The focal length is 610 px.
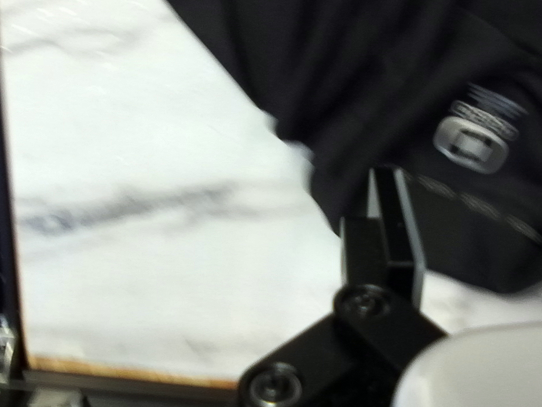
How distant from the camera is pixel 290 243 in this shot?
0.40 meters

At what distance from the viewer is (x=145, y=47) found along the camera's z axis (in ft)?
1.16

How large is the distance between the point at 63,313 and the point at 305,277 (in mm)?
169

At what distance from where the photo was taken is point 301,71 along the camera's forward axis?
350 millimetres

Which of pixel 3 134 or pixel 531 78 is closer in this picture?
pixel 531 78

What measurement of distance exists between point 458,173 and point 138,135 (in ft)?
0.65

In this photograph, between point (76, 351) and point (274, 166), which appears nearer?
point (274, 166)

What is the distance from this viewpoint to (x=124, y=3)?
342mm

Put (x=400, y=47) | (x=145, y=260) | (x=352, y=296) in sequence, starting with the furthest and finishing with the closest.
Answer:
(x=145, y=260) > (x=400, y=47) > (x=352, y=296)

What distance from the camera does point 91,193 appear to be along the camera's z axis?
1.298 feet

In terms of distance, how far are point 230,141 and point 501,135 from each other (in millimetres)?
165

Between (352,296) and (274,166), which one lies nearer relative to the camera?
(352,296)

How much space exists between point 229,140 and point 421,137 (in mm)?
117

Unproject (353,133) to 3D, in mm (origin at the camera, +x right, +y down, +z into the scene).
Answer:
(50, -42, 361)

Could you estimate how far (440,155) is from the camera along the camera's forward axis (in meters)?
0.36

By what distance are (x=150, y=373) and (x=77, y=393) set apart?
0.05 meters

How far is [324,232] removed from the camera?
399 mm

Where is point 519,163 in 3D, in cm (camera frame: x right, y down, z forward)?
(15.3, -2.4, 36.5)

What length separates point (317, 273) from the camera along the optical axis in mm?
412

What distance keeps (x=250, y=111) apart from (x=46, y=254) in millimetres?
168

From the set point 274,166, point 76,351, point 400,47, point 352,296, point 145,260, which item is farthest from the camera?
point 76,351

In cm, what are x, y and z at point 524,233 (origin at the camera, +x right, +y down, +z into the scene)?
(15.6, 1.8, 36.6)

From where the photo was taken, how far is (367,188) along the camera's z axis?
37.9cm
